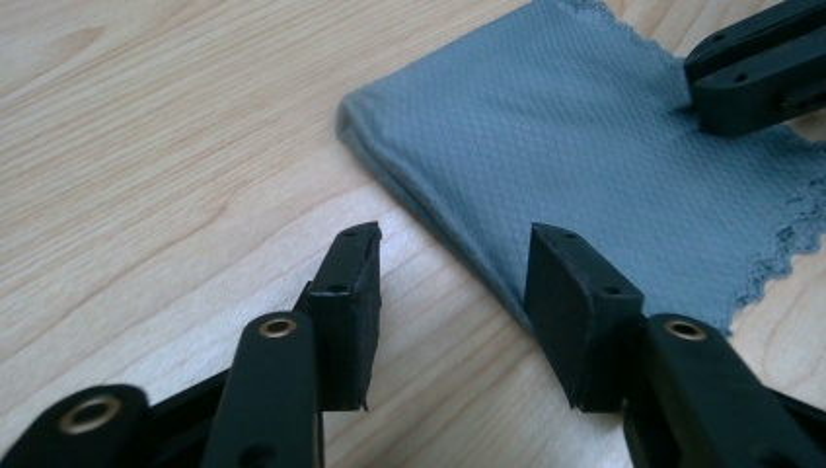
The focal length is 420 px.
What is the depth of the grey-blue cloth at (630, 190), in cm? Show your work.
Real size ≈ 12.3 cm
Endpoints: (473, 33), (743, 303)
Size in the image = √((743 − 473)² + (303 − 33)²) = 382 px
Depth = focal length × real size ÷ size in the image = 420 × 12.3 ÷ 382 = 13.5 cm
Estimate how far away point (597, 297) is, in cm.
6.8
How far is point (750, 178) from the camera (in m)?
0.13
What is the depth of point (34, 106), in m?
0.13
